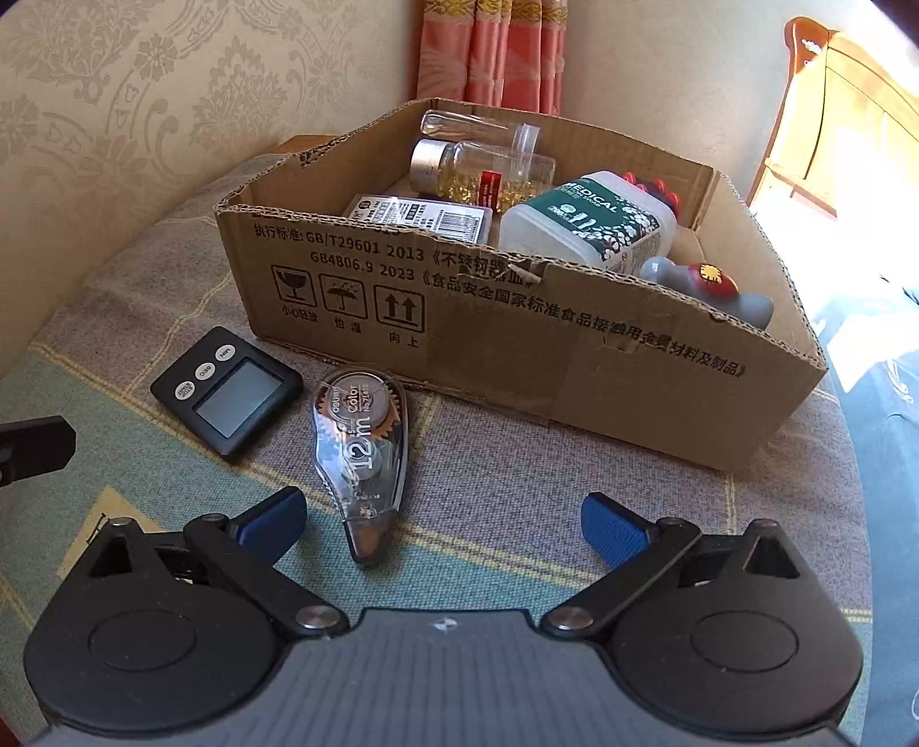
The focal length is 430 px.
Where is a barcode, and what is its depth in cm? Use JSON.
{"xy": [460, 226], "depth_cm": 22.7}
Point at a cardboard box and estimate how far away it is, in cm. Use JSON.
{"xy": [607, 354], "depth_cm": 14.1}
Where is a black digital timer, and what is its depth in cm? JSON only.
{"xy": [224, 387], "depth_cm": 17.7}
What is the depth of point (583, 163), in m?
0.302
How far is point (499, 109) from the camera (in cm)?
29.1
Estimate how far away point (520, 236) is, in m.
0.201
